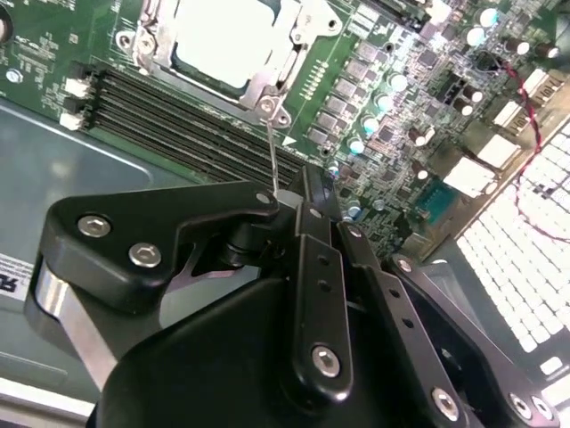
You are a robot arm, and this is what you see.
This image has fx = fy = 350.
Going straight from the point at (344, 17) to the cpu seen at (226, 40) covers 60 millimetres.
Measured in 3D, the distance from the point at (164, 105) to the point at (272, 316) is 163 millimetres.
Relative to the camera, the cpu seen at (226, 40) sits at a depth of 176 millimetres.
